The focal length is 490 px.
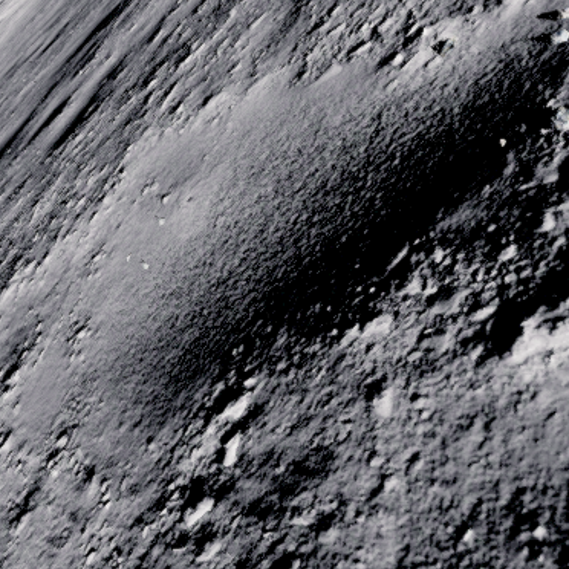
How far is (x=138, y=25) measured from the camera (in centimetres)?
405

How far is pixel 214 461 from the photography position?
3.34 ft

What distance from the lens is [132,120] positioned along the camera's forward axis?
2.54 m

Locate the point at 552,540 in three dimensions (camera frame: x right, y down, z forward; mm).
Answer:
(322, 313, 655)

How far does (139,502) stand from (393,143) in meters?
1.02

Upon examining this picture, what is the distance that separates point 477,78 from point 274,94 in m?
0.73

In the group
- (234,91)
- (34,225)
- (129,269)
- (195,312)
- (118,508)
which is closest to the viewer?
(118,508)

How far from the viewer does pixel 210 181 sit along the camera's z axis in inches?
64.4

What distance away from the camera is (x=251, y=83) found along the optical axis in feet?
5.99

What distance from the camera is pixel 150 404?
123cm

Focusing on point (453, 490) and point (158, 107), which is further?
point (158, 107)

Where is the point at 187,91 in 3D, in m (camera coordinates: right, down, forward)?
(-0.47, -0.91, 2.24)

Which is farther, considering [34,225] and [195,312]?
[34,225]

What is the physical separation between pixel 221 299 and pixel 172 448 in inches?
15.4

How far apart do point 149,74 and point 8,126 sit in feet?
13.2

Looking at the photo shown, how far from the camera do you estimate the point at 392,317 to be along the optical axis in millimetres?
949

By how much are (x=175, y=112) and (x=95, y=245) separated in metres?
0.72

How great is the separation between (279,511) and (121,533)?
43cm

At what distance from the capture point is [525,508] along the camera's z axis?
0.69 meters

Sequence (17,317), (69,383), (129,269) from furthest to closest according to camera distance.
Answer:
(17,317)
(129,269)
(69,383)

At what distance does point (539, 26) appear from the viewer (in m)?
1.11

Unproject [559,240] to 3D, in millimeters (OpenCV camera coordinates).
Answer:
(428, -71, 845)

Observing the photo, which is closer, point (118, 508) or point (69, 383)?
point (118, 508)
